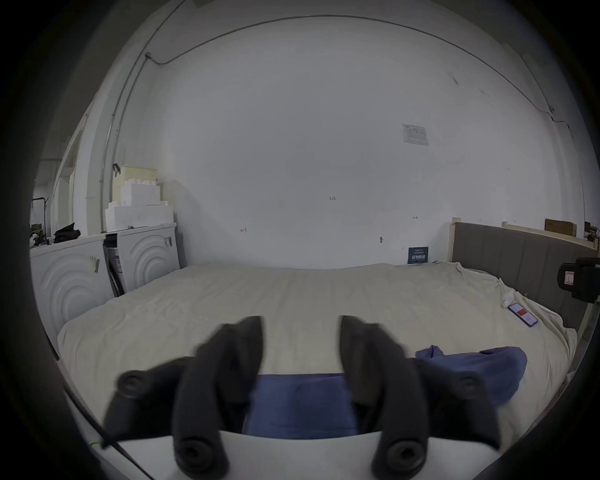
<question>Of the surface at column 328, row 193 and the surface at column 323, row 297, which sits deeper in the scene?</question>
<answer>The surface at column 328, row 193.</answer>
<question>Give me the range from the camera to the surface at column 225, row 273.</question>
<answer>Around 104.6 centimetres.</answer>
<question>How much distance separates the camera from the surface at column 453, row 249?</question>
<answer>Around 97.8 centimetres.</answer>
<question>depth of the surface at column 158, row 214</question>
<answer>Around 105.7 centimetres.</answer>
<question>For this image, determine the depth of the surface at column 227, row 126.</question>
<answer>Around 114.3 centimetres.</answer>
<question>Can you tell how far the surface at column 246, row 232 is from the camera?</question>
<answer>Around 124.9 centimetres.</answer>
